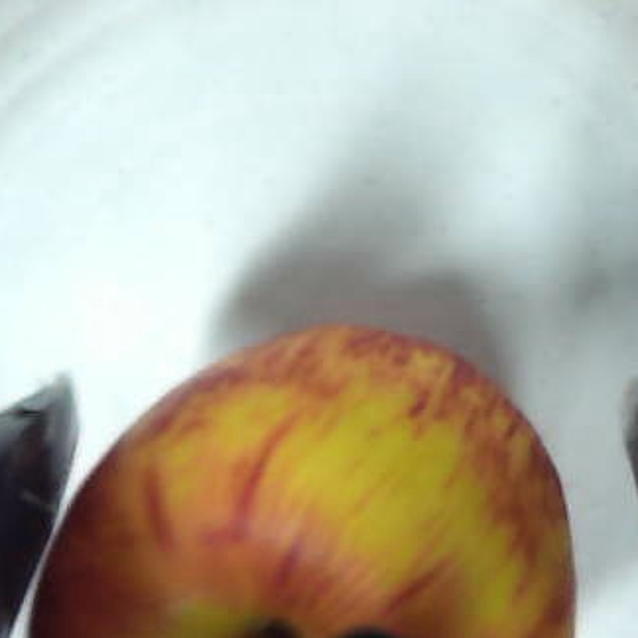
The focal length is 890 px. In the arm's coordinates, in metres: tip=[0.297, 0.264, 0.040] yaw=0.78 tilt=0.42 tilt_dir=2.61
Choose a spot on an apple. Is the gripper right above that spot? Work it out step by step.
Apple: at (318, 534)
Going straight down, the gripper lands at: (353, 405)
Error right in the picture: about 0.000 m
Error up in the picture: about -0.007 m
Picture right, in the arm's axes = (cos(yaw), sin(yaw)) = (cos(0.78), sin(0.78)) = (0.711, 0.703)
Picture up, in the arm's axes = (-sin(yaw), cos(yaw)) = (-0.703, 0.711)
Move = error right * picture right + error up * picture up = 0.000 * (0.711, 0.703) + (-0.007) * (-0.703, 0.711) = (0.005, -0.005) m
Target = tip + move = (0.297, 0.264) + (0.005, -0.005) = (0.302, 0.259) m
Length of the move = sqrt(0.005^2 + (-0.005)^2) = 0.007 m
Lined up (within 0.02 m)? 0.007 < 0.02, so yes
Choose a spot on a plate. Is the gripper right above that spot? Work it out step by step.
Plate: at (339, 119)
Going straight down, the gripper lands at: (353, 405)
Error right in the picture: about -0.006 m
Error up in the picture: about 0.047 m
Picture right, in the arm's axes = (cos(yaw), sin(yaw)) = (cos(0.78), sin(0.78)) = (0.711, 0.703)
Picture up, in the arm's axes = (-sin(yaw), cos(yaw)) = (-0.703, 0.711)
Move = error right * picture right + error up * picture up = -0.006 * (0.711, 0.703) + 0.047 * (-0.703, 0.711) = (-0.037, 0.029) m
Target = tip + move = (0.297, 0.264) + (-0.037, 0.029) = (0.260, 0.293) m
Length of the move = sqrt((-0.037)^2 + 0.029^2) = 0.047 m
Lined up (within 0.02 m)? 0.047 >= 0.02, so no
